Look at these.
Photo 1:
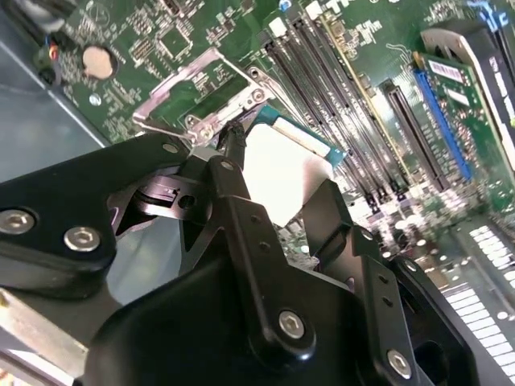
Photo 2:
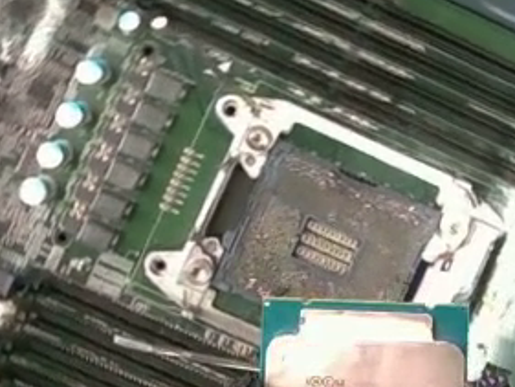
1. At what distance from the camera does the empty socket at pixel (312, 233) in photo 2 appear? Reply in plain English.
About 24.0 centimeters.
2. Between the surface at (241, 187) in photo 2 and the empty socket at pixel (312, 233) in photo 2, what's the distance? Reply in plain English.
That's roughly 2.8 centimeters.
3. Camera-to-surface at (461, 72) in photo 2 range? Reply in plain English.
23.3 centimeters from the camera.
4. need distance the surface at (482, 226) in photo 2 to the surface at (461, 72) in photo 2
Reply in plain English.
It's about 5.1 centimeters.
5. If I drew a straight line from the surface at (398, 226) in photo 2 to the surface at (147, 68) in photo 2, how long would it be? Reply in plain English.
That's roughly 9.7 centimeters.
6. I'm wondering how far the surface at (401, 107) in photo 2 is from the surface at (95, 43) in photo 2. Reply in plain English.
About 10.2 centimeters apart.
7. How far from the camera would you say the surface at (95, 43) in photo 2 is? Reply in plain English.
Maybe 23.8 centimeters.
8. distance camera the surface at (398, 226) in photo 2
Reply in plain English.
The surface at (398, 226) in photo 2 sits about 23.7 centimeters away.
